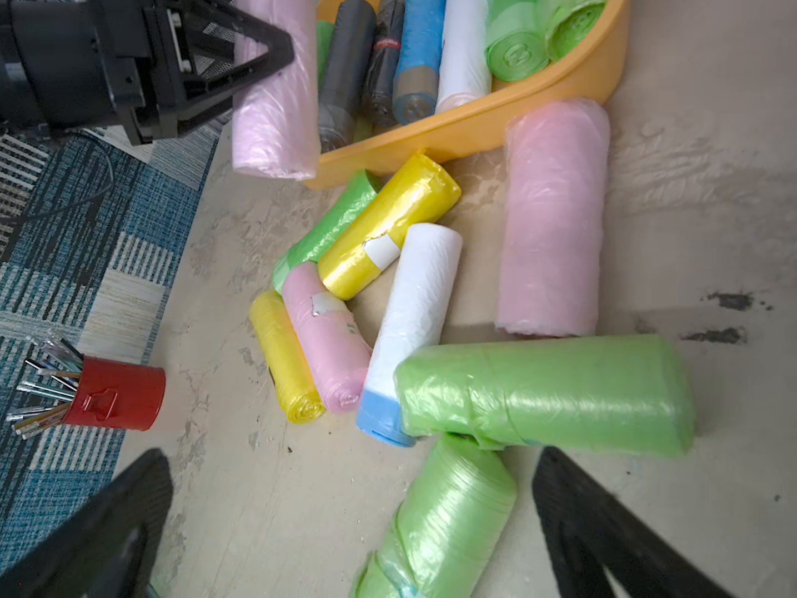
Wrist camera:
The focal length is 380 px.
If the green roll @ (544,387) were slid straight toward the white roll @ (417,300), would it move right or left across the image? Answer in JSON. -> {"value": "left"}
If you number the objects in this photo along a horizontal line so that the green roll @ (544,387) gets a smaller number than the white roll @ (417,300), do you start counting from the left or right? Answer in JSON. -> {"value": "right"}
